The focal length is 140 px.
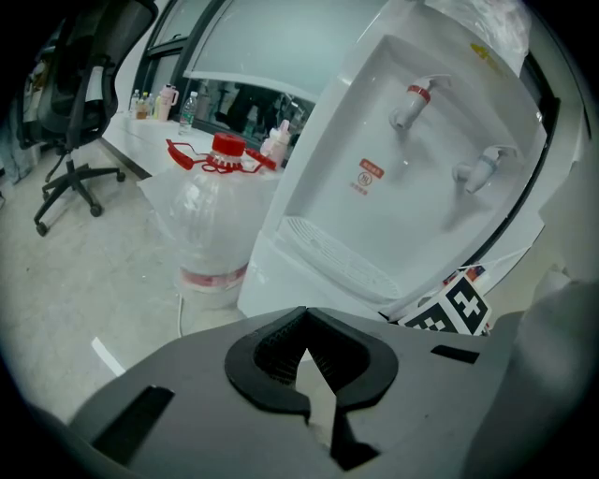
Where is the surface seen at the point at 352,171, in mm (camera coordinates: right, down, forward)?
(67, -90, 176)

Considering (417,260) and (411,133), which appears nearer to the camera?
(411,133)

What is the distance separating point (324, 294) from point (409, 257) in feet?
0.531

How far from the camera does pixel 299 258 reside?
0.765ft

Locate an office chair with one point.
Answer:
(85,104)

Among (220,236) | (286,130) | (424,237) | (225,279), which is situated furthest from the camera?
(286,130)

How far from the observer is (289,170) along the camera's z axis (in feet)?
0.584

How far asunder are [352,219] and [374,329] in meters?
0.164

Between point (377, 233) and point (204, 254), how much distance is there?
1.044ft

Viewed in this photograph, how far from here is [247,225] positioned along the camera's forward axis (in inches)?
11.02

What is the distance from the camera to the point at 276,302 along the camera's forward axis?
13.04 inches

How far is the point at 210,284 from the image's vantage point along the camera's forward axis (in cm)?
31.1

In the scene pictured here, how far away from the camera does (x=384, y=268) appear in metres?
0.219

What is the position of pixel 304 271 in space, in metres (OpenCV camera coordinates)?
(0.003, 0.061, 0.246)

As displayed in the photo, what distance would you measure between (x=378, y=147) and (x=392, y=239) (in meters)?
0.132

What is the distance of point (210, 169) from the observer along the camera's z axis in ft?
0.678

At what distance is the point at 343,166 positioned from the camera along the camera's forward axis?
0.583 feet

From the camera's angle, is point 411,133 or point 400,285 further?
point 400,285
